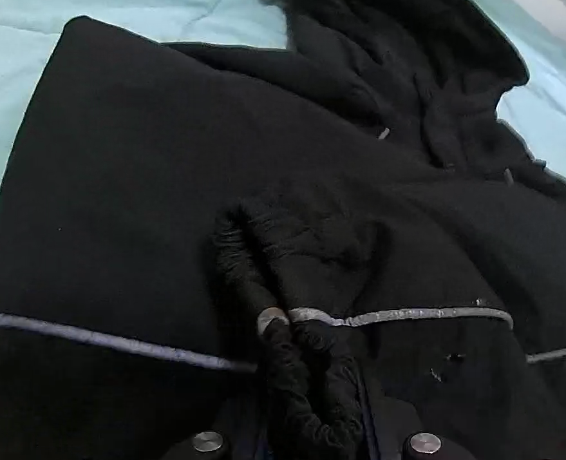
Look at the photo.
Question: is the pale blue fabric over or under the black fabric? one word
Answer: Under

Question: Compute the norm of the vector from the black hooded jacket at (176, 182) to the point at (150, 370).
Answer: A string stretched from the black hooded jacket at (176, 182) to the point at (150, 370) would measure 6.6 cm.

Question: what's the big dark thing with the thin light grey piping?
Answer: a black jacket

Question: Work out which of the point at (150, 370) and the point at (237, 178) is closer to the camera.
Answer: Between the point at (237, 178) and the point at (150, 370), the nearer to the camera turns out to be the point at (150, 370).

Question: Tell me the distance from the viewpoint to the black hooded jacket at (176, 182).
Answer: The z-distance from the camera to the black hooded jacket at (176, 182) is 13.8 cm.

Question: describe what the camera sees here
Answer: A black garment with light grey piping is spread over a pale blue sheet, with part of it bunched up at the gripper in the foreground.

